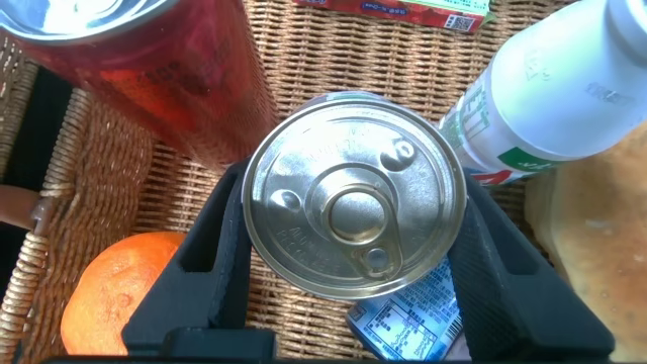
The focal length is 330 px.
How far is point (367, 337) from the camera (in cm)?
14.7
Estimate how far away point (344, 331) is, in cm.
19.2
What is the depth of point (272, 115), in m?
0.17
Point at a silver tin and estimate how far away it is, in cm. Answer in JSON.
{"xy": [53, 21], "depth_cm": 6.6}
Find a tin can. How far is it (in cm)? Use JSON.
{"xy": [158, 54], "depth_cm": 7.6}
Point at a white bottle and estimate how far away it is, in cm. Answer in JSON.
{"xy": [553, 104], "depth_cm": 10.1}
